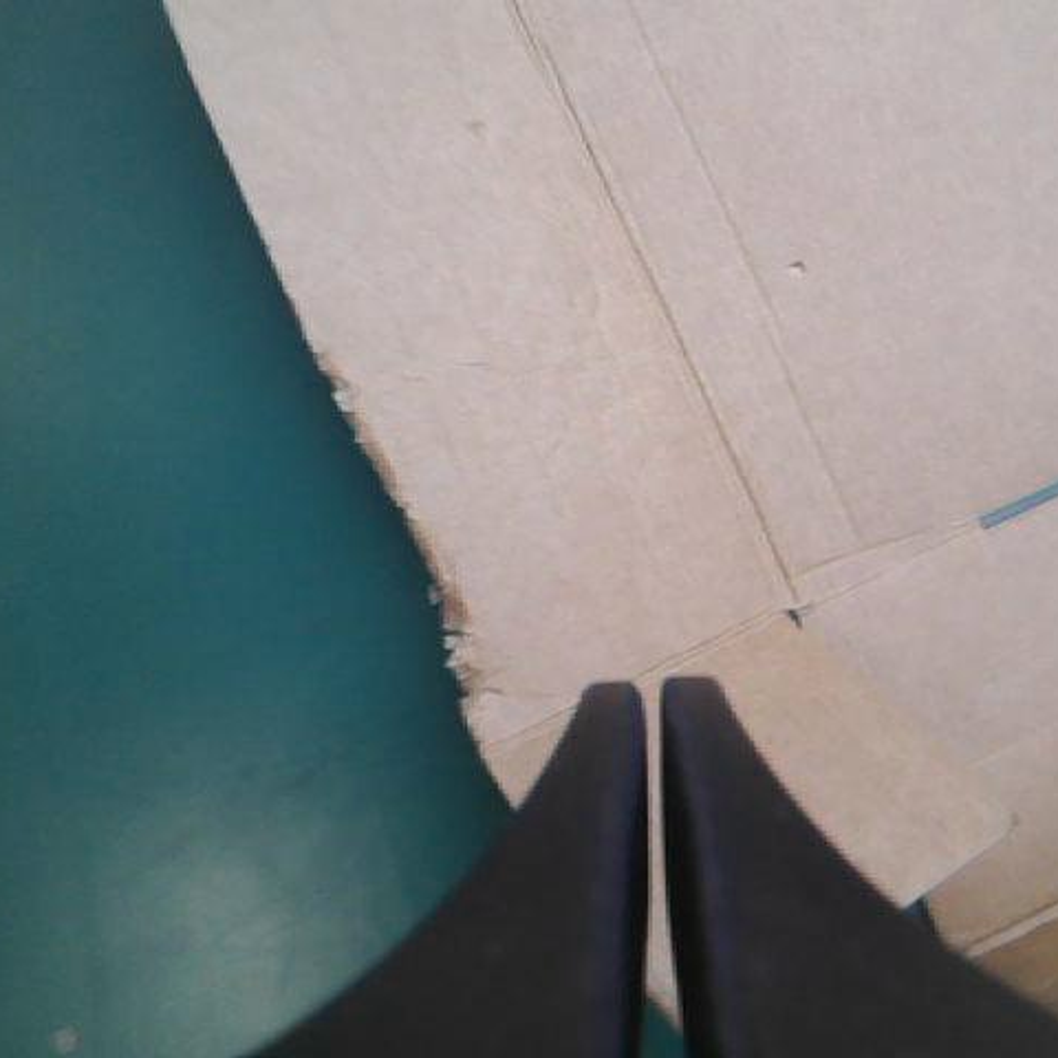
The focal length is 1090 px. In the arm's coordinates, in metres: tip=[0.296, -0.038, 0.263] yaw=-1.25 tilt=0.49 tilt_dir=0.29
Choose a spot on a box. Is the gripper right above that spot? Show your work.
Box: pixel (869, 289)
Going straight down, the gripper lands at: (634, 668)
Offset right in the image ≈ 0.073 m
Offset up in the image ≈ 0.109 m
Image right, in the arm's axes = (cos(yaw), sin(yaw)) = (cos(-1.25), sin(-1.25)) = (0.315, -0.949)
Image up, in the arm's axes = (-sin(yaw), cos(yaw)) = (0.949, 0.315)
Move = offset right × image right + offset up × image up = 0.073 × (0.315, -0.949) + 0.109 × (0.949, 0.315) = (0.126, -0.035) m
New position = tip + move = (0.296, -0.038) + (0.126, -0.035) = (0.422, -0.073) m
Distance to move = √(0.126² + (-0.035)²) = 0.131 m
Lined up (within 0.02 m)? 0.131 ≥ 0.02, so no
